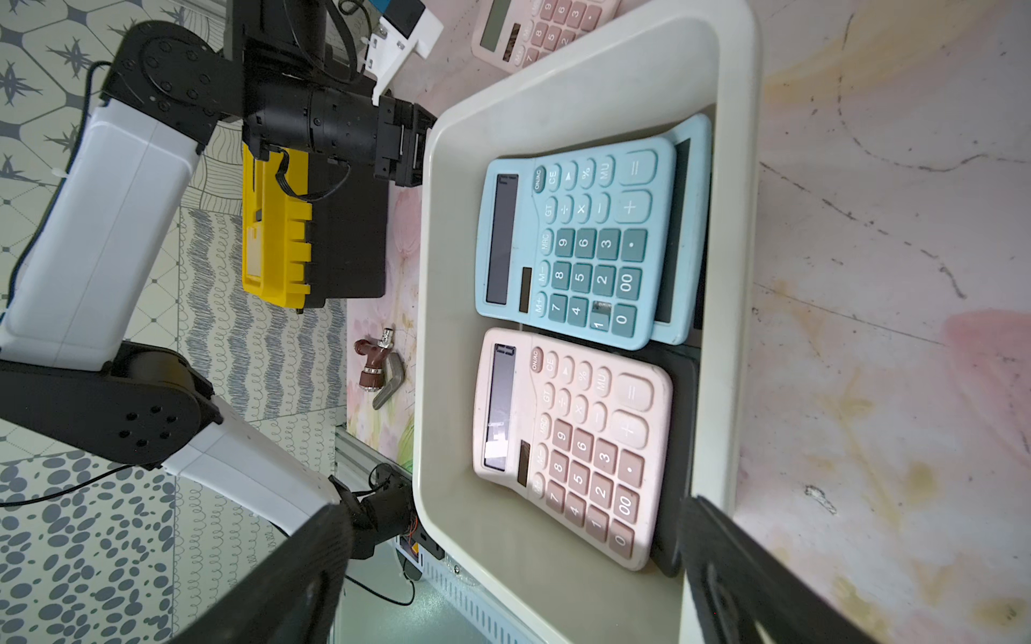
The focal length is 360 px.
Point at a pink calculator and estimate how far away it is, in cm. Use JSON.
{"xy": [571, 414], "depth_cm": 24.9}
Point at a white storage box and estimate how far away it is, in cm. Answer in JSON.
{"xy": [671, 61], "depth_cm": 16.8}
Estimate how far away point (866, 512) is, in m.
0.212
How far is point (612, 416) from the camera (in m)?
0.226
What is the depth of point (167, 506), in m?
0.594
